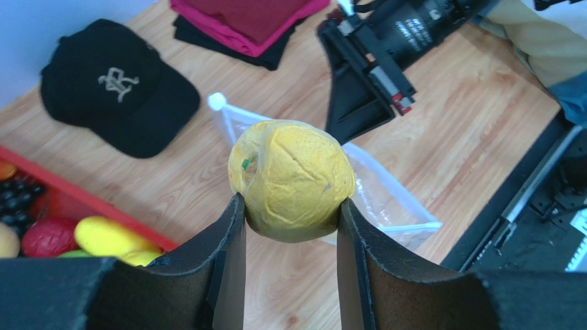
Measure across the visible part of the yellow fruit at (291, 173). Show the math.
True size ≈ 5.6 cm
Edge pixels: (261, 234), (314, 127)
Size in pixels = √((314 - 261)² + (234 - 127)²) = 119 px
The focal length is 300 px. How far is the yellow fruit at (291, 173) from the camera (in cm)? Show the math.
Depth = focal length · true size / size in pixels = 300 · 5.6 / 119 = 14.1 cm
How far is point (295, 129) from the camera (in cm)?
13.9
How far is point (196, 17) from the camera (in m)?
0.53
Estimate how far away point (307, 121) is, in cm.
52.6
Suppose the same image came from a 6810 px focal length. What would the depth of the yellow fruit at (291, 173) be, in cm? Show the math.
Depth = focal length · true size / size in pixels = 6810 · 5.6 / 119 = 320.5 cm
